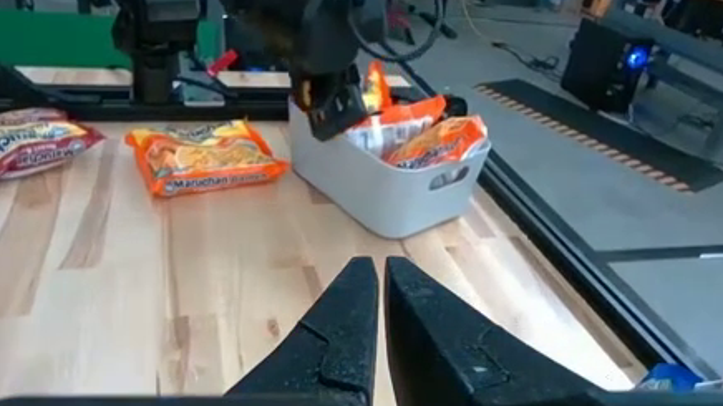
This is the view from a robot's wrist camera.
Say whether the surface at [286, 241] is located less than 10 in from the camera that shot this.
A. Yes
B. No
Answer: B. No
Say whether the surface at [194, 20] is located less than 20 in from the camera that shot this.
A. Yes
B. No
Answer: B. No
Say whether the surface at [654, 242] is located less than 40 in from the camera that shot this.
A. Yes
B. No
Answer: B. No
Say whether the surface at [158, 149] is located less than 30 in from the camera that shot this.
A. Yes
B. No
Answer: A. Yes
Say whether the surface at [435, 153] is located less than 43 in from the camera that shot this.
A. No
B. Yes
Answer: B. Yes
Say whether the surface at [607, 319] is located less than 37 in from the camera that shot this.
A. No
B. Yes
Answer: B. Yes
